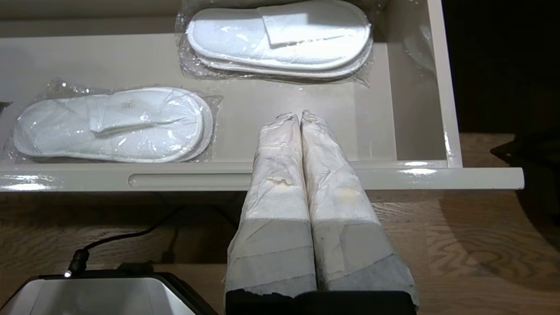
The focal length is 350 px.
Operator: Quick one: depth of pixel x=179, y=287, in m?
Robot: Looks like 0.628 meters.
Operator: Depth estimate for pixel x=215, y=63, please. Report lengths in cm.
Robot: 52.5 centimeters.
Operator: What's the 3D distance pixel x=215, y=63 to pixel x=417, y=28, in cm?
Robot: Roughly 28.7 centimeters in a straight line.
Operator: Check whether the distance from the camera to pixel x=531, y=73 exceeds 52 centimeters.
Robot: Yes
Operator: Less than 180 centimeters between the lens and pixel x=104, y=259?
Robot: Yes
